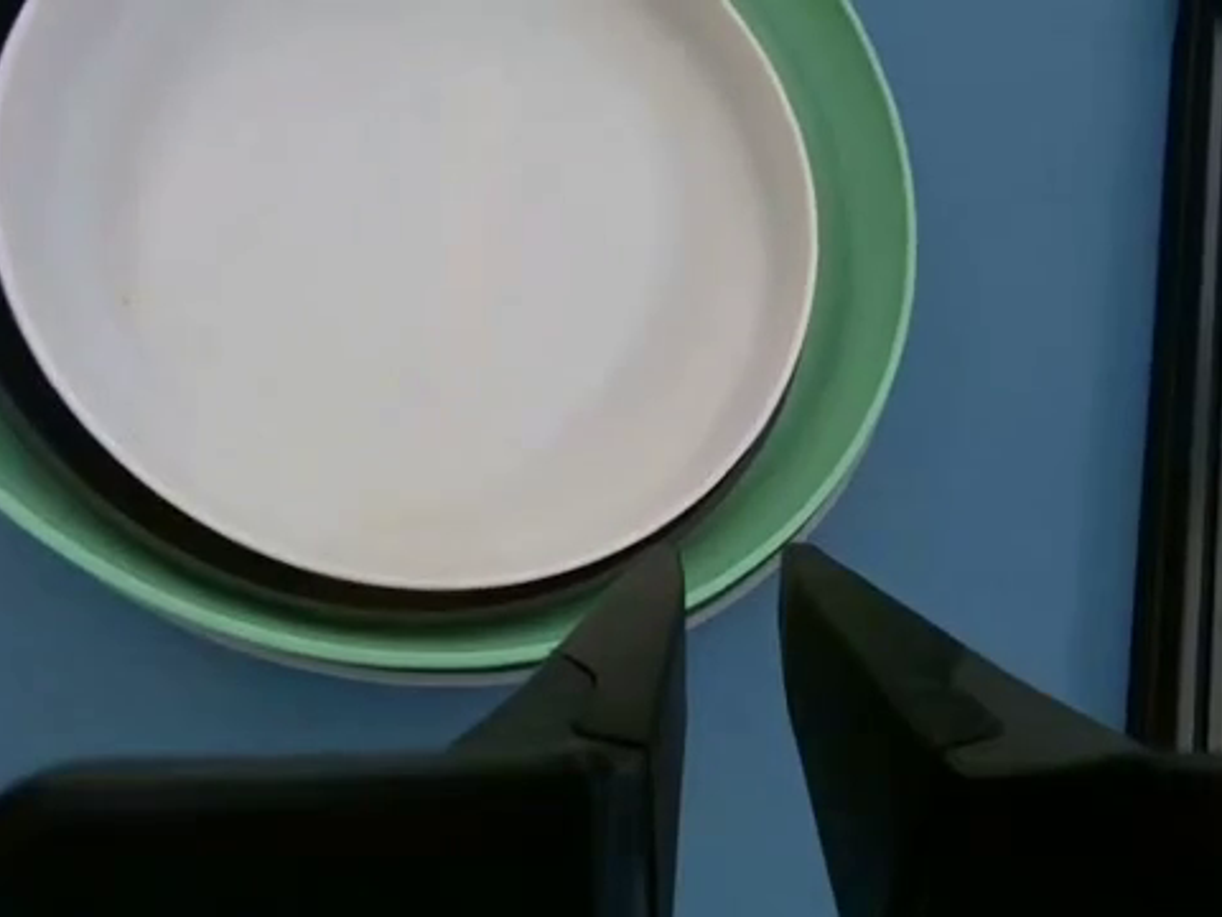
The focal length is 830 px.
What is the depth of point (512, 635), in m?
0.18
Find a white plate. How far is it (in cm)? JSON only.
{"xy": [403, 230], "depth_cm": 21.0}
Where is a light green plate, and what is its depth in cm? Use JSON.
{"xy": [838, 92], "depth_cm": 25.0}
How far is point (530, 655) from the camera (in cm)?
18.0
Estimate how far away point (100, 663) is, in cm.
18.2
